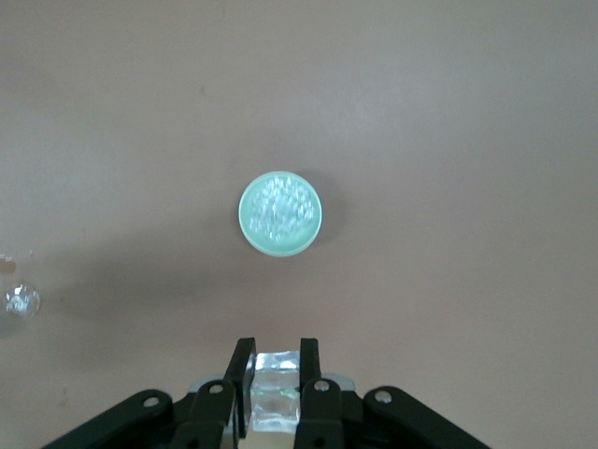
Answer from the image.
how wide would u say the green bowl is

Something like 5.3in.

